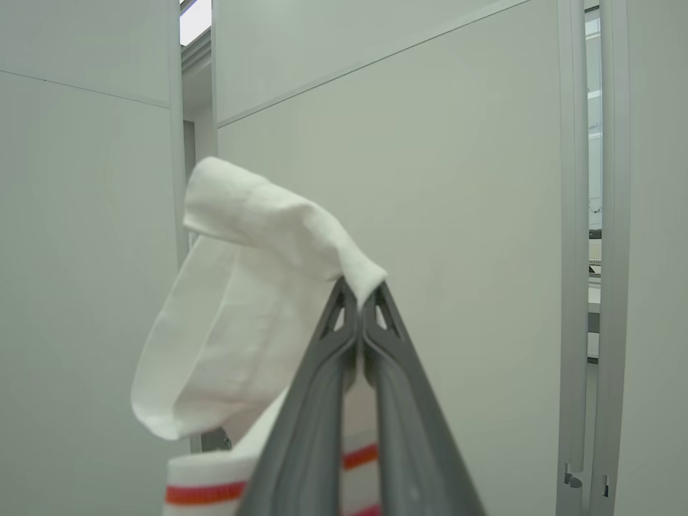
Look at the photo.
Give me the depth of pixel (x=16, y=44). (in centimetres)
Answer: approx. 61.2 centimetres
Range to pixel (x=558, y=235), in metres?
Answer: approx. 0.514 metres
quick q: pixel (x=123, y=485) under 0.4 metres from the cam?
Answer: no
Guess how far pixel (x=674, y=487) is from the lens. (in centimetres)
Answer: approx. 45.0 centimetres
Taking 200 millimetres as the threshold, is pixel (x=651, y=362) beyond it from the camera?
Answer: yes
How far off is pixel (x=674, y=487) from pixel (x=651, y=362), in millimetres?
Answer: approx. 172 millimetres
